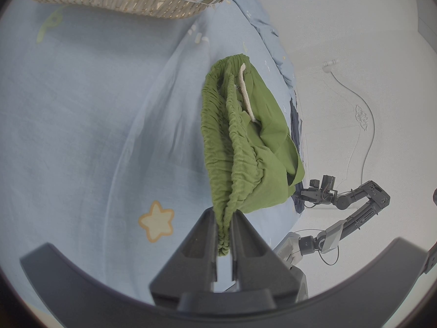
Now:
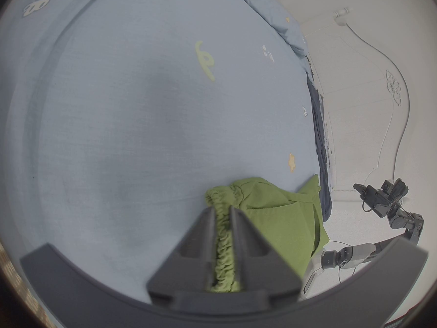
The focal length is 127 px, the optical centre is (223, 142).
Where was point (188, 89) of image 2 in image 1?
[241, 50]
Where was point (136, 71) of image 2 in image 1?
[232, 36]
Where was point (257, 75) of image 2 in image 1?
[260, 67]
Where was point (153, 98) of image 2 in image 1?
[234, 44]
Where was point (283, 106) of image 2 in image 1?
[271, 89]
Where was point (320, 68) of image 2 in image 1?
[303, 101]
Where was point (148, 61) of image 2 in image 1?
[234, 37]
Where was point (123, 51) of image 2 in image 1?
[229, 29]
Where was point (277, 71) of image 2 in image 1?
[270, 76]
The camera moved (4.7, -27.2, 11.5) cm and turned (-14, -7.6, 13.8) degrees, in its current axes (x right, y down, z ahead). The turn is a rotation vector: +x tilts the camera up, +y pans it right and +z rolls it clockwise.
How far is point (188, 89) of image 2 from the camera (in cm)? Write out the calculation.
Same point in image 1: (241, 50)
Lens distortion: too large to triangulate
Depth by eye ≈ 10.6 cm
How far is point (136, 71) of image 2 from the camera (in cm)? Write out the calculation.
Same point in image 1: (232, 36)
Lens distortion: too large to triangulate
Depth by eye ≈ 7.7 cm
